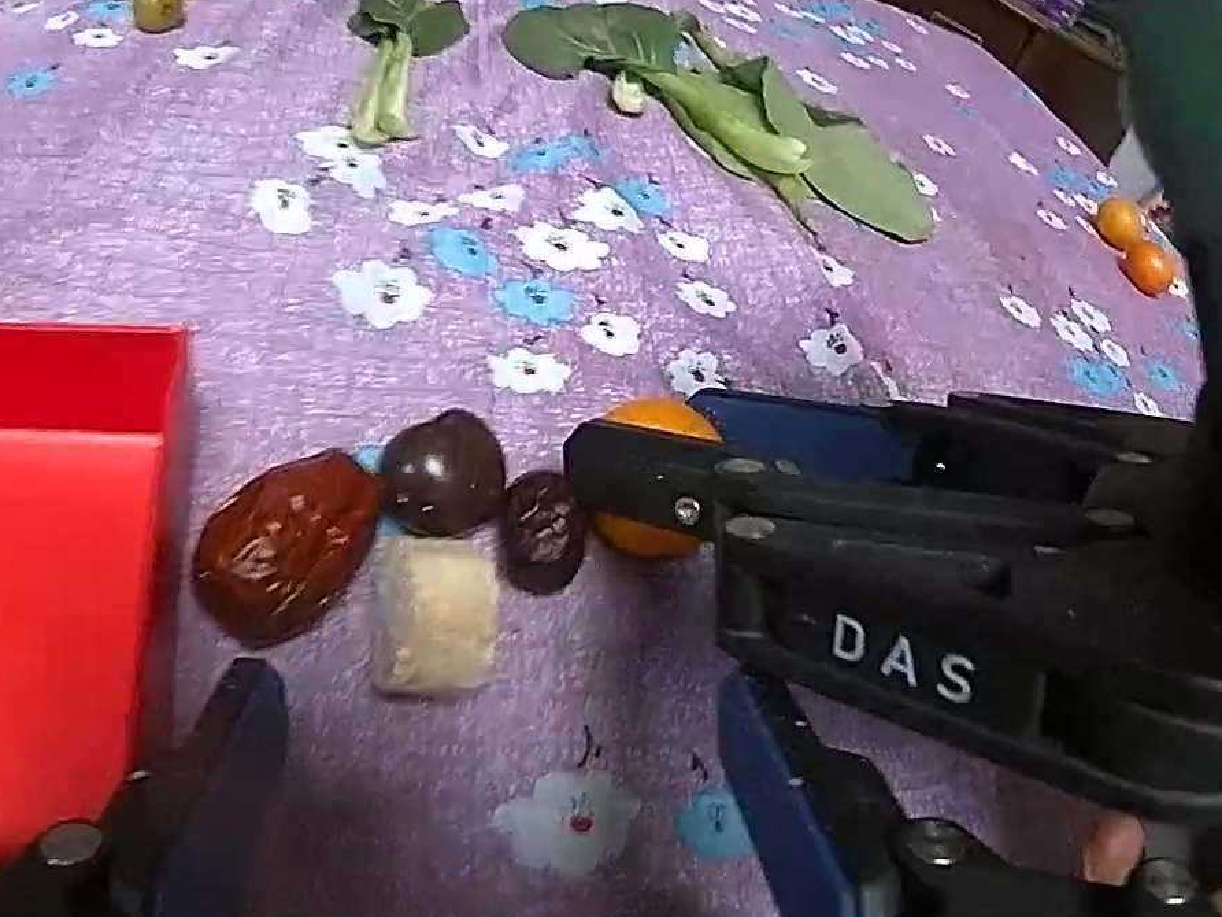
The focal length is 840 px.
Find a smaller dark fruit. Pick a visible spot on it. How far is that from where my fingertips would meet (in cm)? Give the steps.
Where the fingertips would meet: at (502, 672), depth ≈ 13.1 cm
Smaller dark fruit: at (543, 532), depth ≈ 17.5 cm
Ahead = object depth − fingertip depth = 17.5 − 13.1 = 4.4 cm
Right of the fingertips ≈ 0.8 cm
Down from the fingertips ≈ -1.8 cm
Distance = √(ahead² + right² + down²) = √(4.4² + 0.8² + (-1.8)²) = 4.8 cm
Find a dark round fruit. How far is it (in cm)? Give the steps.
Pixel: (443, 470)
Edges: (384, 503), (505, 453)
Apparent size = √((505 − 384)² + (503 − 453)²) = 131 px
True size ≈ 2.8 cm
Distance = focal length × true size / apparent size = 840 × 2.8 / 131 = 18.0 cm
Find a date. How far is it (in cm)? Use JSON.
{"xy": [289, 546], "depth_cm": 15.2}
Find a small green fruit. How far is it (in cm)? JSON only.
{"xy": [159, 7], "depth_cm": 30.1}
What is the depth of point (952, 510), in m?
0.108
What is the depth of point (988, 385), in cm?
27.5
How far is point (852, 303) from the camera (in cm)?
27.9
